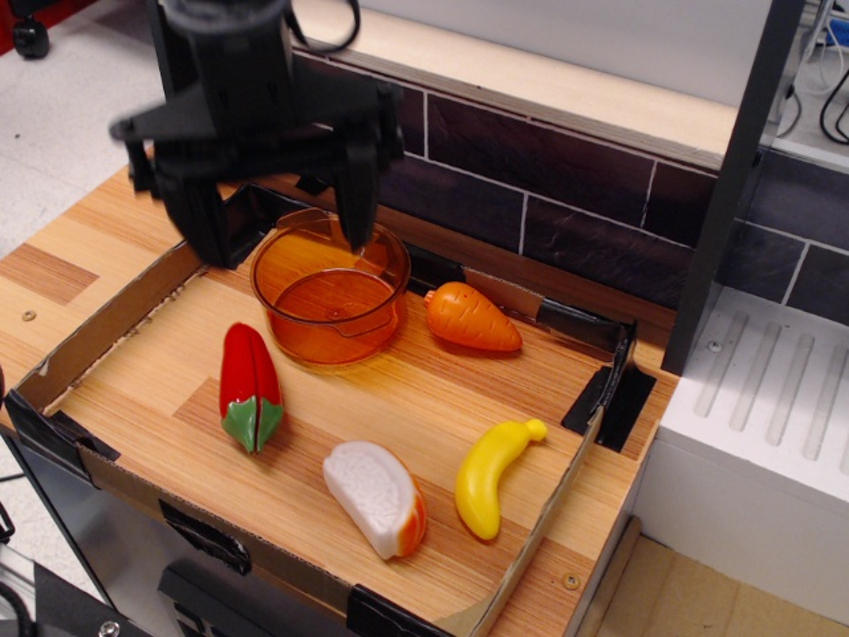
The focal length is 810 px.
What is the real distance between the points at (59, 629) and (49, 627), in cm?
0.3
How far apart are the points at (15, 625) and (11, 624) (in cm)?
0.2
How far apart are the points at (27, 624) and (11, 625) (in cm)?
0.5
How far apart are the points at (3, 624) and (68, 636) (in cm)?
2.3
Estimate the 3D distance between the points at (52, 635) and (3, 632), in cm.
1.6
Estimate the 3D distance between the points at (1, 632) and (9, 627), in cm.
0.3
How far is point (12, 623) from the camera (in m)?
0.260
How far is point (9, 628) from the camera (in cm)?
25.8
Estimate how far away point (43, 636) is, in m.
0.256
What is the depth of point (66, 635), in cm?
25.7
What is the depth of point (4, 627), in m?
0.259
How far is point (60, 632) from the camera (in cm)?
25.7
